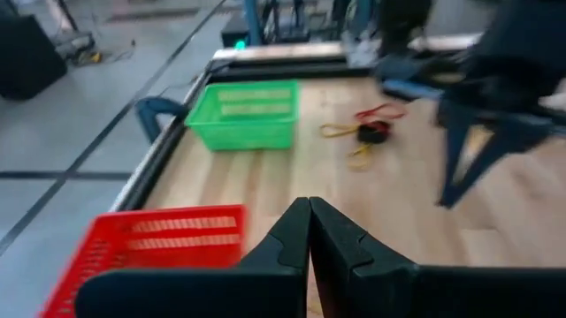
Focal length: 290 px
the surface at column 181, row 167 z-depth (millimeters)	410
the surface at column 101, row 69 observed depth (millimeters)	3003
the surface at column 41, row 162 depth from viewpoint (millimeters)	1895
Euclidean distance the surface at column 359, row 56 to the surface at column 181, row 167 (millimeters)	405
